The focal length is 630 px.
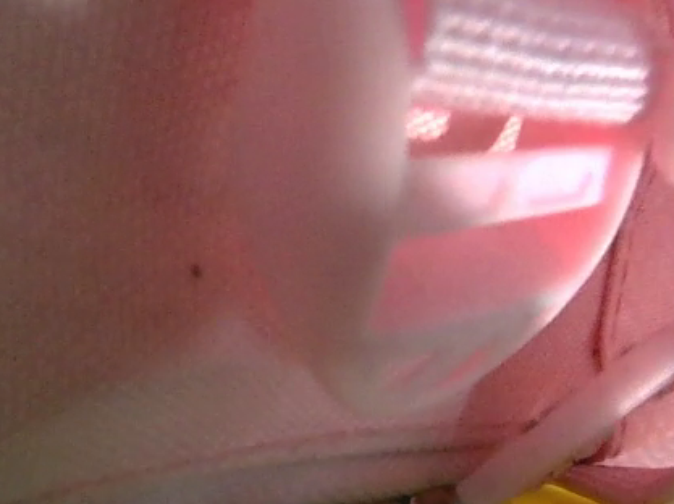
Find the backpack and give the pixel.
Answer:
(33, 201)

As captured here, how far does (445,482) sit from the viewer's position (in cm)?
7.9

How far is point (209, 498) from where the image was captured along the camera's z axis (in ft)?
0.220

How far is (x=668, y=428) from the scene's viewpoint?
7.4 cm

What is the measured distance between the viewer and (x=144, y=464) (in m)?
0.065

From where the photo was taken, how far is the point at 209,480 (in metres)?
0.066
